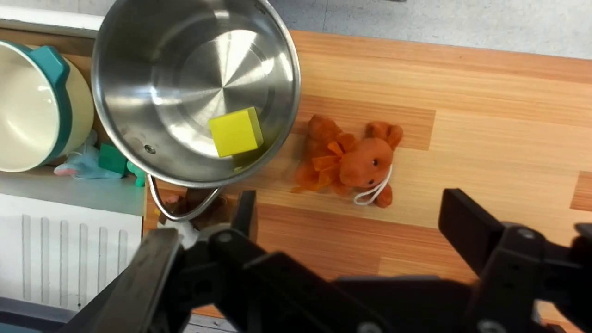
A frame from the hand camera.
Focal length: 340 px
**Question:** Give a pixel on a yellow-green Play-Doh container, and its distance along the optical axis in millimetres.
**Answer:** I can't tell, because I don't see any yellow-green Play-Doh container.

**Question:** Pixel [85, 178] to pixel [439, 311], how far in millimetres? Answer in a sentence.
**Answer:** They're about 383 millimetres apart.

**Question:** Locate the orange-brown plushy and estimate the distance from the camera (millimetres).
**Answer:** [360, 161], 247 millimetres

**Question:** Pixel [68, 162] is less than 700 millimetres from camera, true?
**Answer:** Yes.

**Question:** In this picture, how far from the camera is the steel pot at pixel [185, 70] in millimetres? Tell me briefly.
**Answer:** Roughly 271 millimetres from the viewpoint.

